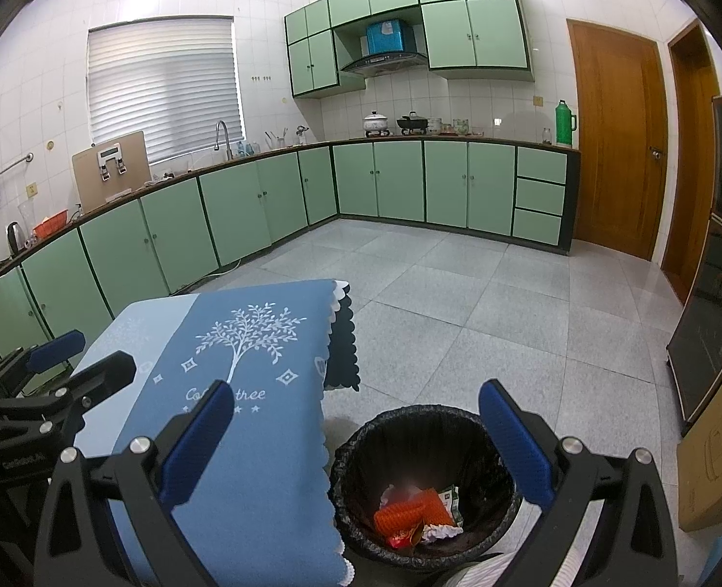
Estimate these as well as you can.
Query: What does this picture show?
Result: It shows a kitchen with green cabinets, seen past robot grippers, with a cloth-covered table and a trash can lined with a black bag in the foreground.
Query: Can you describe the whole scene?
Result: A tiled kitchen has pale green cabinets running along two walls, with a window covered by a blind on the left and wooden doors on the right. Pots sit on the counter under a range hood, and a green flask stands near the end of the counter. In front, dark gripper arms with blue pads frame a table with a blue tree-patterned cloth and an open trash can holding some colourful wrappers.
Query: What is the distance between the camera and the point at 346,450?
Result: 0.5 m
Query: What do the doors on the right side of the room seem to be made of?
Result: They seem to be made of brown wood.
